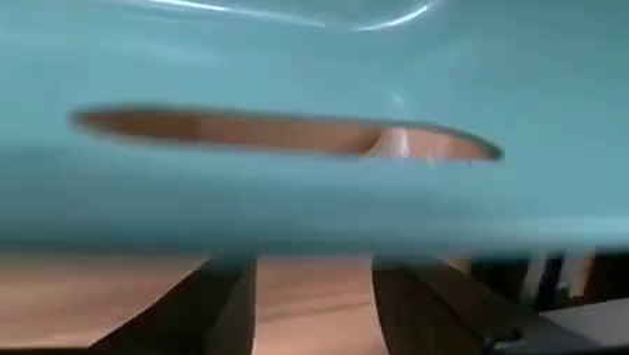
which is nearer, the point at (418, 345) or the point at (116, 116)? The point at (418, 345)
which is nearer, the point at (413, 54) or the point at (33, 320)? The point at (33, 320)
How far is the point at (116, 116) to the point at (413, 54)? 7.9 centimetres
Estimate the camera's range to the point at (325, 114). 11.9 centimetres
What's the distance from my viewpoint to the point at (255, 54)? 11.3 centimetres
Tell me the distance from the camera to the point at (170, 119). 10.9 centimetres
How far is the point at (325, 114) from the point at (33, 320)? 8.8 centimetres
